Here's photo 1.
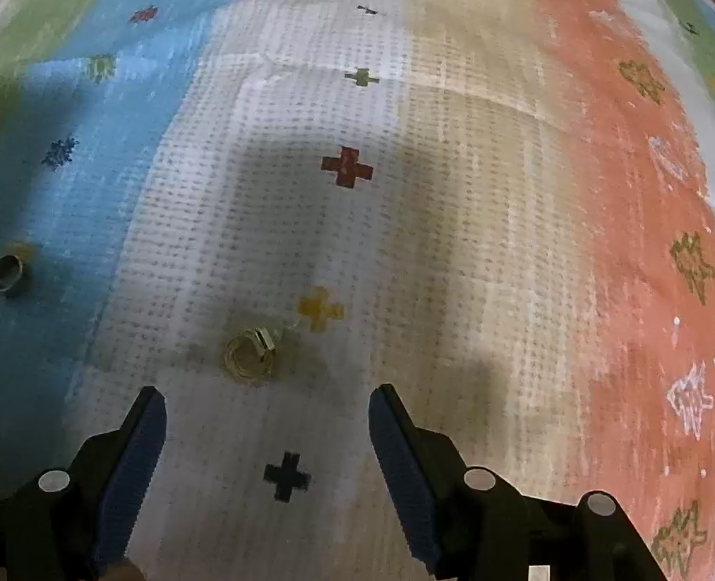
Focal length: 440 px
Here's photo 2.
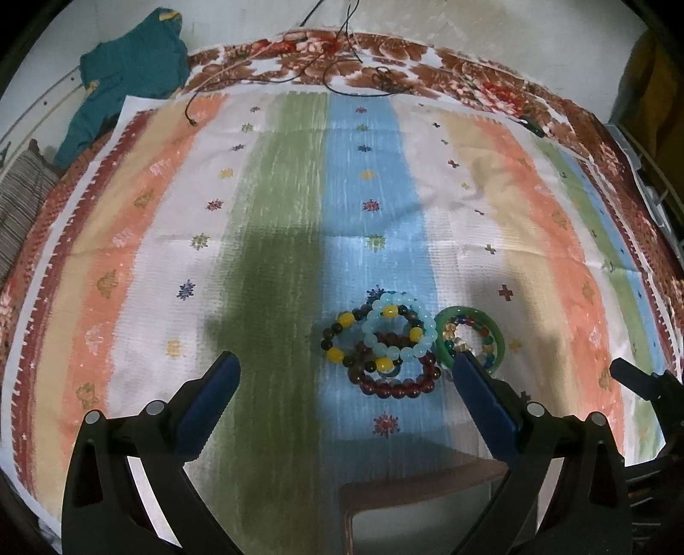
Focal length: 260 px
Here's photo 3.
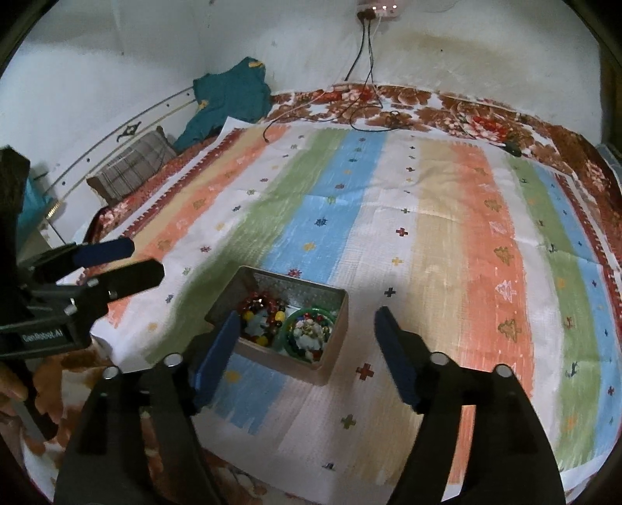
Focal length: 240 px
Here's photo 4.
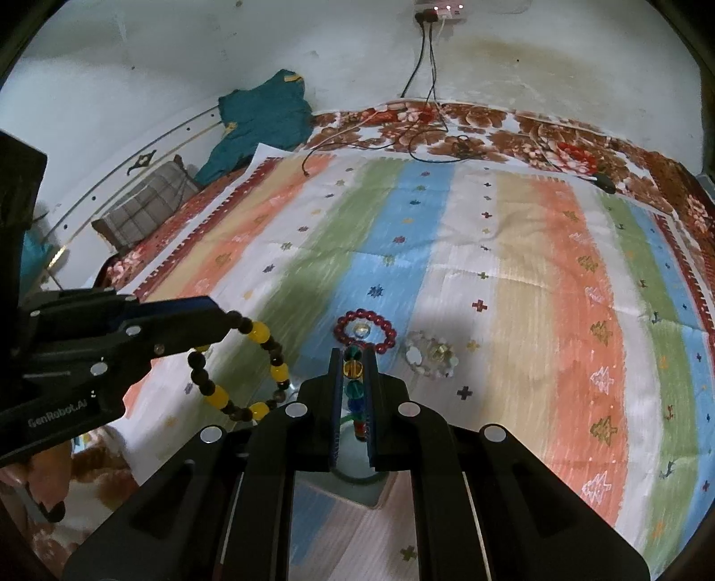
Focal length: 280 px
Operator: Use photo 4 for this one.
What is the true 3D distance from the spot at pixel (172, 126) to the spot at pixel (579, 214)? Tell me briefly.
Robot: Around 135.4 centimetres, point to point.
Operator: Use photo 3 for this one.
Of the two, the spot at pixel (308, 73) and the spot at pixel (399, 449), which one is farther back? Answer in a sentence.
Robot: The spot at pixel (308, 73) is more distant.
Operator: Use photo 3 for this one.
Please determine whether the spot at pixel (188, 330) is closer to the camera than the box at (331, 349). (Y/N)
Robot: N
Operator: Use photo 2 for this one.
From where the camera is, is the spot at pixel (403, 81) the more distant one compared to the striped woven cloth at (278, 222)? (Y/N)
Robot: Y
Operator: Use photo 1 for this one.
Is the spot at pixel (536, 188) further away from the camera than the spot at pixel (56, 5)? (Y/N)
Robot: N
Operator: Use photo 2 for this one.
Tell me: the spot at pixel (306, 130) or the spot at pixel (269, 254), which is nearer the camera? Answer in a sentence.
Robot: The spot at pixel (269, 254) is closest.
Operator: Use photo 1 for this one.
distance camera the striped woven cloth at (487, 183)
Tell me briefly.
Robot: 17.7 centimetres.
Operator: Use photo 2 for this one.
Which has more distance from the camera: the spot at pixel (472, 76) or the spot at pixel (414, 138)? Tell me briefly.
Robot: The spot at pixel (472, 76).
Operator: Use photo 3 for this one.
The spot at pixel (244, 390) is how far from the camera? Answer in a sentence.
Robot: The depth is 23.3 centimetres.
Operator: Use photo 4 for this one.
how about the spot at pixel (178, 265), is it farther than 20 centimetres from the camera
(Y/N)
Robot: Y
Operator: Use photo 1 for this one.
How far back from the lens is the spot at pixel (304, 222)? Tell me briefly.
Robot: 16.1 centimetres or so.
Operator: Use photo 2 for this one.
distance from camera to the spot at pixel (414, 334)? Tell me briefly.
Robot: Maybe 22.0 centimetres.
